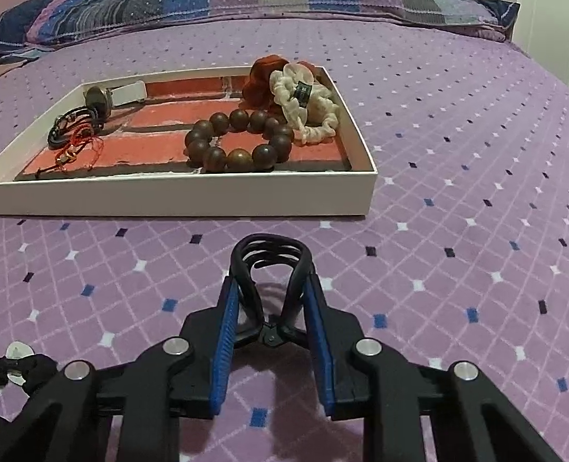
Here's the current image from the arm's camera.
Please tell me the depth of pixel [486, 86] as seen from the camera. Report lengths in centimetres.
43.8

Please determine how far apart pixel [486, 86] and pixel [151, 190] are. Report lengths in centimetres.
54.3

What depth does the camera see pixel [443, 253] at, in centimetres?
18.7

